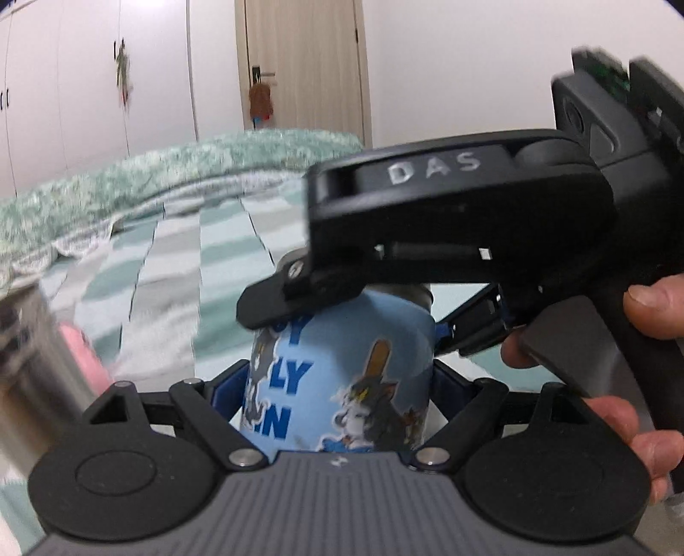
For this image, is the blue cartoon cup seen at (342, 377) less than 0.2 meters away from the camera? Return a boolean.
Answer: True
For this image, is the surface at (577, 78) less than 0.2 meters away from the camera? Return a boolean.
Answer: True
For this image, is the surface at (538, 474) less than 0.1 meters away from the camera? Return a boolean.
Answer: True
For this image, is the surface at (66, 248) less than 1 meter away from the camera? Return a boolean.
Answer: True
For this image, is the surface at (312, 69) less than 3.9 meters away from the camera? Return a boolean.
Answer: True
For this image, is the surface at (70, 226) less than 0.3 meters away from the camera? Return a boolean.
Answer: False
